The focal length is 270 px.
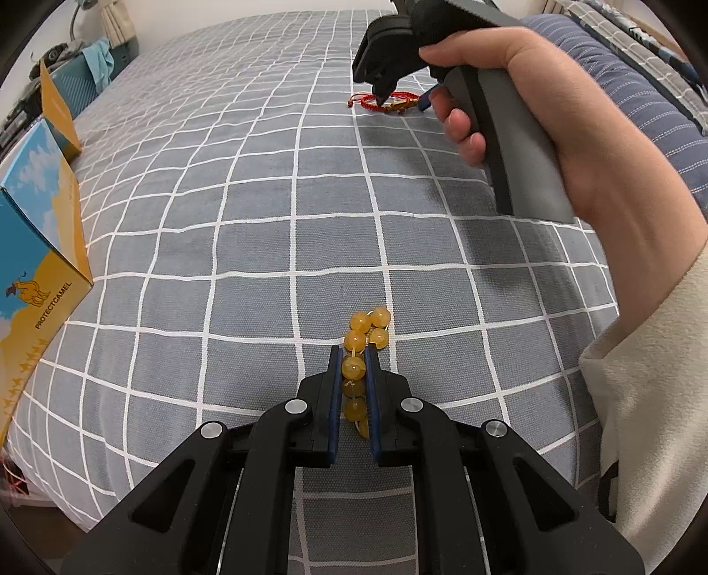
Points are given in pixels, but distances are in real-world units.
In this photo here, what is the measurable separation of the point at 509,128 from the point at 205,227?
0.597 ft

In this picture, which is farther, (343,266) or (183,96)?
(183,96)

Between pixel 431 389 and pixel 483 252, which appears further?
pixel 483 252

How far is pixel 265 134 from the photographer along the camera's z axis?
20.8cm

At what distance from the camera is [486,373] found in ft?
0.40

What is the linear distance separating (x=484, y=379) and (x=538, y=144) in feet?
0.38

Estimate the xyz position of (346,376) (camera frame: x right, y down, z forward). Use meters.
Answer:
(-0.002, 0.034, 0.103)

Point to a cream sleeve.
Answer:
(641, 419)

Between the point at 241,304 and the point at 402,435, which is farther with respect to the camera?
the point at 241,304

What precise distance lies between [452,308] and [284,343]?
8.8 centimetres

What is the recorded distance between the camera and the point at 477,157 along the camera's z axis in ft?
0.39

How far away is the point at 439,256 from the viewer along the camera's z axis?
15.2cm

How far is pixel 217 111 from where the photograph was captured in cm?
24.4

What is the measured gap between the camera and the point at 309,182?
17.3 centimetres

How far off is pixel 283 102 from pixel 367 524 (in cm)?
36.6

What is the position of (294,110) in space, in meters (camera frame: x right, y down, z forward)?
(-0.061, -0.190, 0.236)

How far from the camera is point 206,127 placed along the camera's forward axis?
0.22 metres

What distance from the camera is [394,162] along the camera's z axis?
18.7 centimetres
